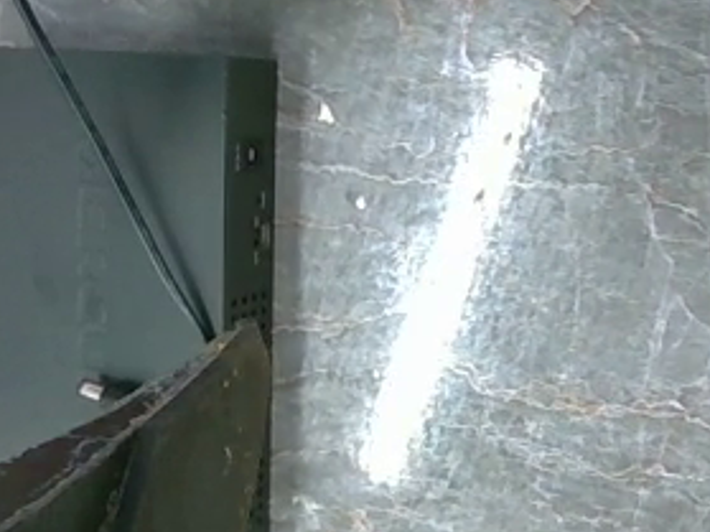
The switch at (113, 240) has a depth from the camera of 32.2 centimetres.
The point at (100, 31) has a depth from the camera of 34.5 centimetres.
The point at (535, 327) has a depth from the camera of 28.4 centimetres.
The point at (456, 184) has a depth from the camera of 29.0 centimetres.
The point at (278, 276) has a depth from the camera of 32.5 centimetres.
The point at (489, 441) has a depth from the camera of 29.7 centimetres.
